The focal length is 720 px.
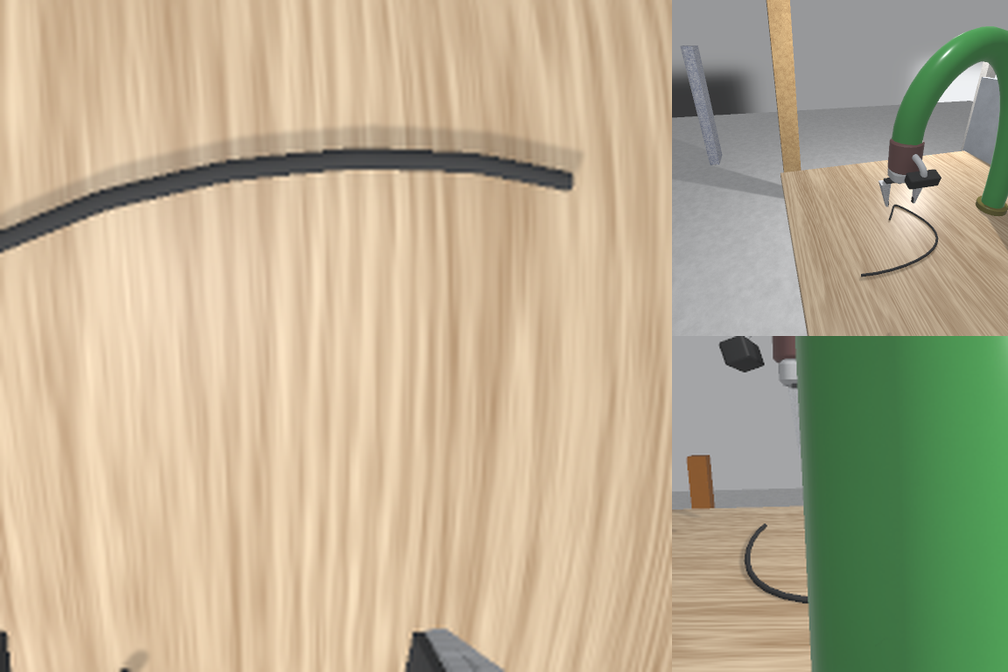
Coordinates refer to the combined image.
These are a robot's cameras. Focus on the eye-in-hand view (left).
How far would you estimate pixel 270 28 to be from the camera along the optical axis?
206 mm

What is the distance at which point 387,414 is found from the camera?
0.230 meters

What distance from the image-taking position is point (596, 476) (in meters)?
0.250

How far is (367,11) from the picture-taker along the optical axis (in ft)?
0.692

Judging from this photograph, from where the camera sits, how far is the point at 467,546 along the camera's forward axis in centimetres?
24.3

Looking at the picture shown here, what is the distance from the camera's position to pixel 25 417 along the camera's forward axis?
206 mm

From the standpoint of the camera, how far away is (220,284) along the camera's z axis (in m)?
0.213

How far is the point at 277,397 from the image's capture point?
0.727 feet

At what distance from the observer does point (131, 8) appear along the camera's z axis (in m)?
0.196
